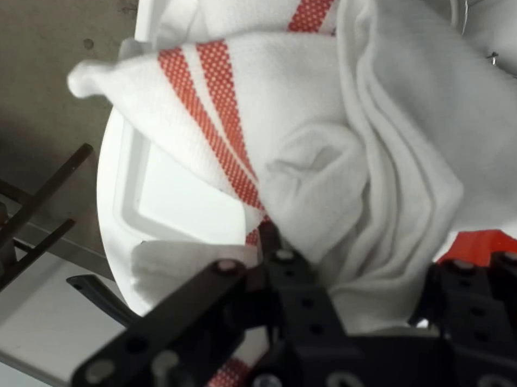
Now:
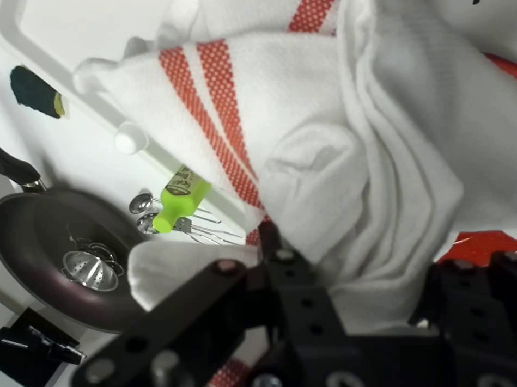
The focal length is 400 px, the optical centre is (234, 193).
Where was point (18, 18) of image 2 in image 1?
[141, 206]
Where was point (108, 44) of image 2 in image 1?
[226, 209]
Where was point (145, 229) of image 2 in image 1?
hidden
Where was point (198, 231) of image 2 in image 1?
hidden
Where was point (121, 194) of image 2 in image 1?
hidden
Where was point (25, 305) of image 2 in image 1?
out of view
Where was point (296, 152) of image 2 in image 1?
moved
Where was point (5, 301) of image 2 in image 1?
out of view
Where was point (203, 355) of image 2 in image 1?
on the gripper
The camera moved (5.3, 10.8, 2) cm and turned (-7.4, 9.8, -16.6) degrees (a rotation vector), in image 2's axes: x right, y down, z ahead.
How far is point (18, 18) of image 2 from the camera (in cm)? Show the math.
Match in image 1: (141, 206)
Lens distortion: small
Corrected for the turn = (141, 206) rotated by (7.4, -9.8, 16.6) degrees = (73, 115)
Shift in y = 115 - 18 = 97 px
Pixels from centre = 115 - 193 = -78 px
Depth = (focal length · move down - pixels from centre · move ahead) / shift = (400 · 10.8 - (-78) · 2) / 97 = (4320 - (-156)) / 97 = 4476 / 97 = 46.1 cm
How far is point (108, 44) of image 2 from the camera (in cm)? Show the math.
Match in image 1: (226, 209)
Lens distortion: small
Corrected for the turn = (226, 209) rotated by (7.4, -9.8, 16.6) degrees = (161, 145)
Shift in y = 145 - 44 = 101 px
Pixels from centre = 145 - 193 = -48 px
Depth = (focal length · move down - pixels from centre · move ahead) / shift = (400 · 10.8 - (-48) · 2) / 101 = (4320 - (-96)) / 101 = 4416 / 101 = 43.7 cm
